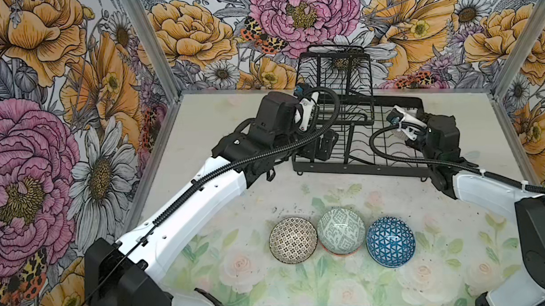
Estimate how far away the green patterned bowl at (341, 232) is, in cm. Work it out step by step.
Edge pixels: (324, 248), (358, 215)
True size ~ 11.6 cm
Apparent size = sqrt((358 - 324)**2 + (248 - 215)**2) = 47 px
Focal length ~ 340 px
Depth = focal length * true size / apparent size = 340 * 11.6 / 47 = 83.9 cm
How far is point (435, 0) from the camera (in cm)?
101.3
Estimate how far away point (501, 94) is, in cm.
126.4
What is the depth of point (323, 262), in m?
0.856
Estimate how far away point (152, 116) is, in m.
1.135
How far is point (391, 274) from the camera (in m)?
0.839
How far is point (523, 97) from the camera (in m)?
1.140
